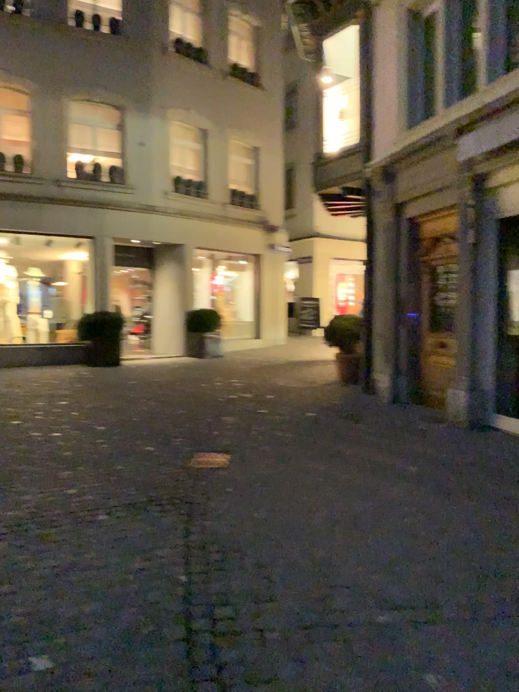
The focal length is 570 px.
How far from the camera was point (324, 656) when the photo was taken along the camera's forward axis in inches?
85.4

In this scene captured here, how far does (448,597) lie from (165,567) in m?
1.36

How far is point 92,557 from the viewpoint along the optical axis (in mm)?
2992

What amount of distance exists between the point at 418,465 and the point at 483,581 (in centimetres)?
189

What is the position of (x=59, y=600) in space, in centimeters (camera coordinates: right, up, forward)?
(-88, -116, 255)

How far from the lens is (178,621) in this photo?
2.41 m

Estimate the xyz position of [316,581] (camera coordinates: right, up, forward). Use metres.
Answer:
(0.28, -1.17, 2.76)

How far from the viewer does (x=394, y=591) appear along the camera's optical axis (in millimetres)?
2631

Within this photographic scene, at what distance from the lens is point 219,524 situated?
3.47 meters

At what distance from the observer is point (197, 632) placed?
234 cm

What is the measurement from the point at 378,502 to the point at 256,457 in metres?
1.43

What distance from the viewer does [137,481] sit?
4.28 meters

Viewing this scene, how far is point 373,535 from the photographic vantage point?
330cm

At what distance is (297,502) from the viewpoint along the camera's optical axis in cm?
384

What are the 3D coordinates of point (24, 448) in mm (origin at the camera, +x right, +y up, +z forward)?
(-2033, -958, 4984)
